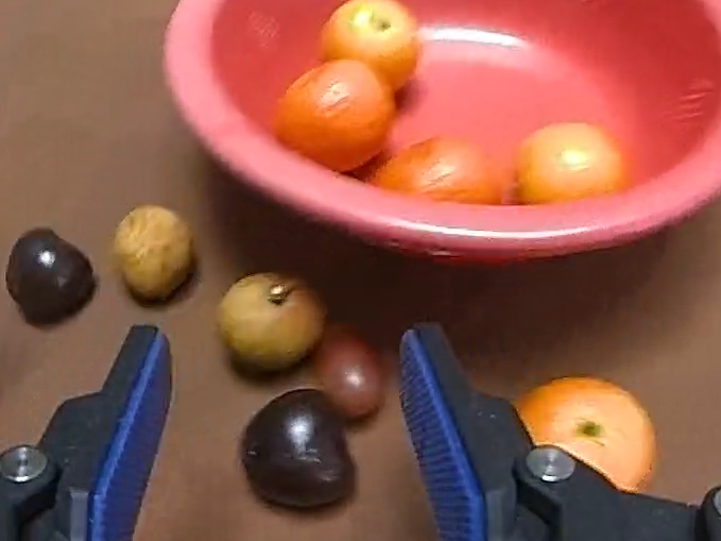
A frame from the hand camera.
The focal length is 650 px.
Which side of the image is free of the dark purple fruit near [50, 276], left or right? Right.
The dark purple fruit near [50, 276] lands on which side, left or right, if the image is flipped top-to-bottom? Left.
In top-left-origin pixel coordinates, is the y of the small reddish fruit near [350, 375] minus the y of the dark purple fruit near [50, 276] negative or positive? Positive.
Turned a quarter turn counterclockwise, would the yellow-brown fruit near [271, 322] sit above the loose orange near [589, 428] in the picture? No.
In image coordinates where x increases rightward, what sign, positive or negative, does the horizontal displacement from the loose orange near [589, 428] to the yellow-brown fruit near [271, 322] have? Negative.
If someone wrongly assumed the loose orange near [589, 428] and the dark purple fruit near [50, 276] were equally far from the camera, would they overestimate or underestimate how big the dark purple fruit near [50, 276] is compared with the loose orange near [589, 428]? Underestimate.
